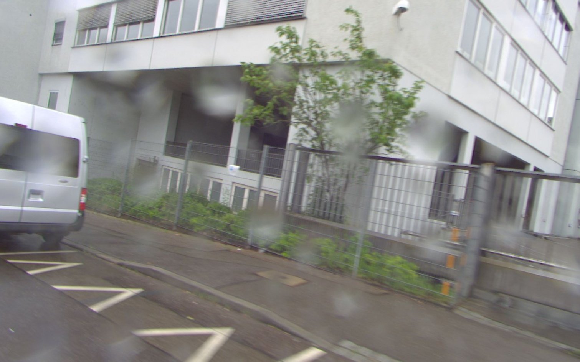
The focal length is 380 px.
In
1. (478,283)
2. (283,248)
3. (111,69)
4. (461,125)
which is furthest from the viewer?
(111,69)

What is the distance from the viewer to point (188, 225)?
9454mm

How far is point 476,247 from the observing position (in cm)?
581

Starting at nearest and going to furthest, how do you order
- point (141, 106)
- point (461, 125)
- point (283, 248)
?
point (283, 248), point (461, 125), point (141, 106)

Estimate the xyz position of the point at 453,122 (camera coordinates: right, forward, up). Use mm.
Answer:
(5424, 12198, 1851)

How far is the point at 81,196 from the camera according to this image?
6.93 m

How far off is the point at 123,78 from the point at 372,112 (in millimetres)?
15186

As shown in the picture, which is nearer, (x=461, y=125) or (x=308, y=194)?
(x=308, y=194)

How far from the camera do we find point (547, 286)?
5580 mm

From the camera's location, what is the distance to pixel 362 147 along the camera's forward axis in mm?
8770

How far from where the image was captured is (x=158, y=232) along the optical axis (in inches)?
368

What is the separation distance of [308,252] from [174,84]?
14.5m

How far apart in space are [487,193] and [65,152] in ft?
23.4

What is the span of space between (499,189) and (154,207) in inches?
339

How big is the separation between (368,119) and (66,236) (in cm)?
635

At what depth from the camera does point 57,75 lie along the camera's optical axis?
24.0 m

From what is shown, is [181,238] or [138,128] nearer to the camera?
[181,238]

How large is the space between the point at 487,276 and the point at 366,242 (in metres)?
2.25

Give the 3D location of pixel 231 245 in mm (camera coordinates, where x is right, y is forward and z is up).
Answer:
(-1258, 8344, -1366)

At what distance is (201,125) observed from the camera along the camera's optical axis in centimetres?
2312

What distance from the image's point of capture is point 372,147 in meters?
9.46

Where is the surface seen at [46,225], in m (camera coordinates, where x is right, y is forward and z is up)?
(-3.95, 6.52, -0.70)

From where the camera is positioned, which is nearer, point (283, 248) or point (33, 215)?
point (33, 215)
